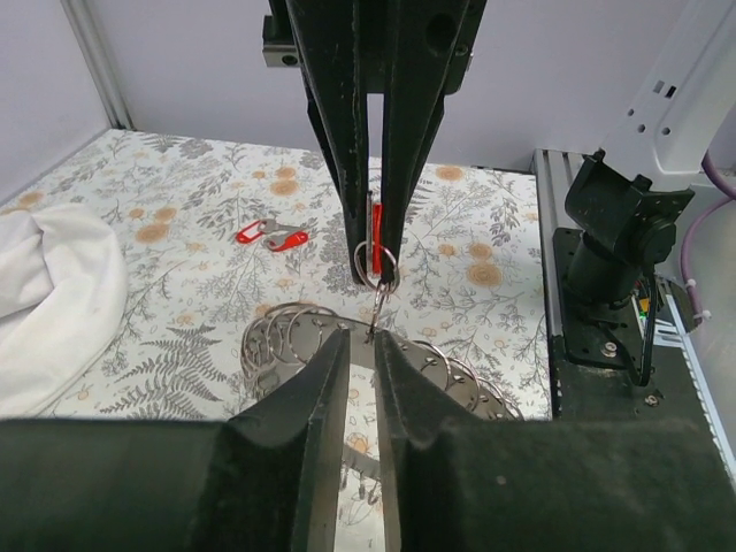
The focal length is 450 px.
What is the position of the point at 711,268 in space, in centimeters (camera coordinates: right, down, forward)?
(38.6, -1.5, 50.1)

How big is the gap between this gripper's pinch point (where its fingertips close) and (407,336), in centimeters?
28.9

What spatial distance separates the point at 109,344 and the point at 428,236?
36.2 centimetres

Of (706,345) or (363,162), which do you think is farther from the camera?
(706,345)

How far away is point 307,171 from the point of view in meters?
0.66

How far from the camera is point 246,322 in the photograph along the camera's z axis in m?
0.45

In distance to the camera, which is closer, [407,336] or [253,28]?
[407,336]

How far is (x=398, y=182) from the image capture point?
0.442 ft

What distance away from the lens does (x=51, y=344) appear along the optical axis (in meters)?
0.41

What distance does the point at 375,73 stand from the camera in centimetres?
12.8

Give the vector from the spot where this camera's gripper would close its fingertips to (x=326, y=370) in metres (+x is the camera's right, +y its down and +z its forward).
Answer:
(-0.007, 0.003, -0.042)

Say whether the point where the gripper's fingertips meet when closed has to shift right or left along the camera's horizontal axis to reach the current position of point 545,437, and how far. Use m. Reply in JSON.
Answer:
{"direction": "right", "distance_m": 0.017}

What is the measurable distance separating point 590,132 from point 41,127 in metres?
0.83

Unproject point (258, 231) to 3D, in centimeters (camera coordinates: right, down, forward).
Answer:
(-13.9, -6.2, 55.3)

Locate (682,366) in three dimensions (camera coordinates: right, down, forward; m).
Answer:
(0.283, 0.077, 0.402)

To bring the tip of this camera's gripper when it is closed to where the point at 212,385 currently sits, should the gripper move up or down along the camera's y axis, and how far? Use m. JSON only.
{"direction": "down", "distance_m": 0.074}

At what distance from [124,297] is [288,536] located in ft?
1.54

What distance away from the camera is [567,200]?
0.41 m

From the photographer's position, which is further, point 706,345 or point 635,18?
point 635,18

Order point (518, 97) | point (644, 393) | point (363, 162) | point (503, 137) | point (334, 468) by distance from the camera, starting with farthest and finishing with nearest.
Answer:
point (503, 137) → point (518, 97) → point (644, 393) → point (363, 162) → point (334, 468)

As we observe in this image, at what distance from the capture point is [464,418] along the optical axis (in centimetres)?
7.8

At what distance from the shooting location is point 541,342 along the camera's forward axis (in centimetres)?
42.9

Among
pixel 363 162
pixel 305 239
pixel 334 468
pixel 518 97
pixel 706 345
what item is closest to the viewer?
pixel 334 468

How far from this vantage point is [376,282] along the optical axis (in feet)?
0.50

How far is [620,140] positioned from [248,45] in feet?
1.86

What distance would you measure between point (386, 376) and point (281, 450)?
0.196 feet

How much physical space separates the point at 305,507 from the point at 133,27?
856mm
